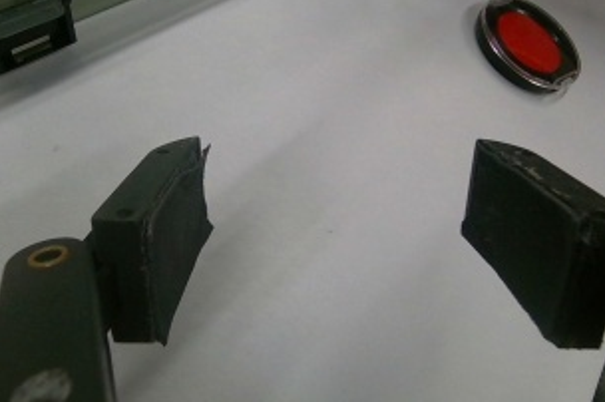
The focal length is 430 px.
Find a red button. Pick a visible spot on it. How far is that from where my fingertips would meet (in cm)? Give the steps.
Where the fingertips would meet: at (331, 171), depth ≈ 11.2 cm
Red button: at (528, 40), depth ≈ 23.0 cm
Ahead = object depth - fingertip depth = 23.0 - 11.2 = 11.8 cm
Right of the fingertips ≈ 11.7 cm
Down from the fingertips ≈ -6.8 cm
Total distance = √(ahead² + right² + down²) = √(11.8² + 11.7² + (-6.8)²) = 18.0 cm
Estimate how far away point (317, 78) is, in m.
0.18
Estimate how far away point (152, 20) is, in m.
0.17
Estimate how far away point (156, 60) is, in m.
0.16
